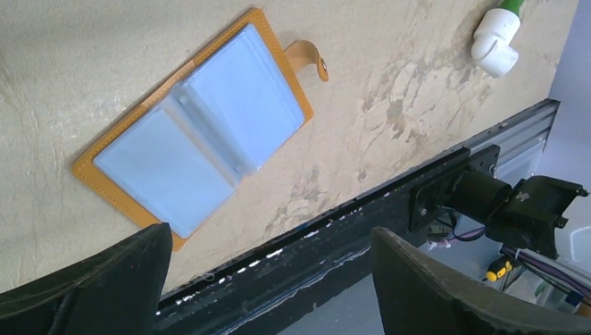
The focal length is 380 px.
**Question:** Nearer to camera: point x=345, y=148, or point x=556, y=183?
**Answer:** Point x=345, y=148 is nearer.

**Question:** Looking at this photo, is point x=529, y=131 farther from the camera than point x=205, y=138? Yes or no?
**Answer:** Yes

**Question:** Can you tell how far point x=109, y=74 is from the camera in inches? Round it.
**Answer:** Depth: 9 inches.

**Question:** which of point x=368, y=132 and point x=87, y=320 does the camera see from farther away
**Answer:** Probably point x=368, y=132.

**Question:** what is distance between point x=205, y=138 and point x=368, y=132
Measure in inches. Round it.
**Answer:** They're about 7 inches apart.

